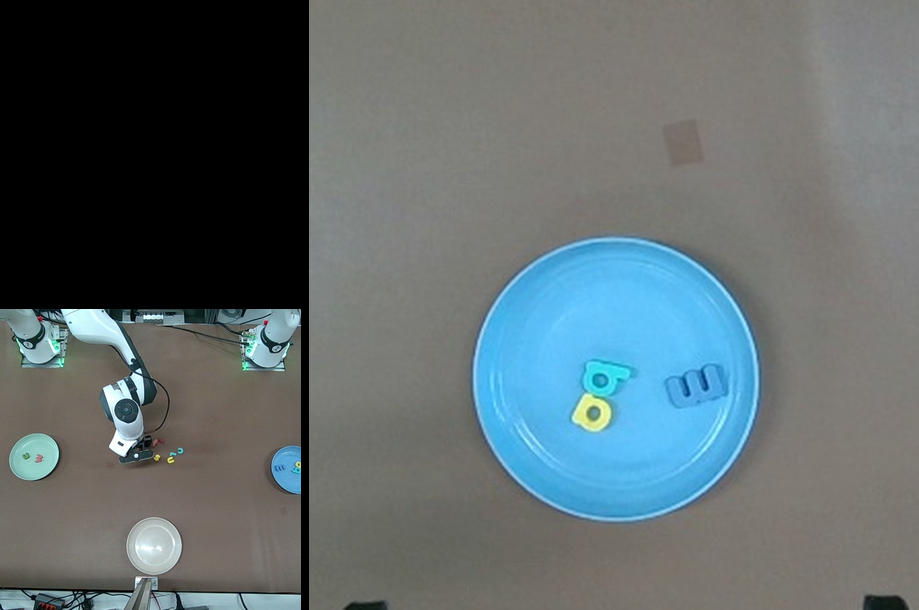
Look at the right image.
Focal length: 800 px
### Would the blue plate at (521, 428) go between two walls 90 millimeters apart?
No.

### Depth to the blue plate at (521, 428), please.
Depth: 56.7 centimeters.

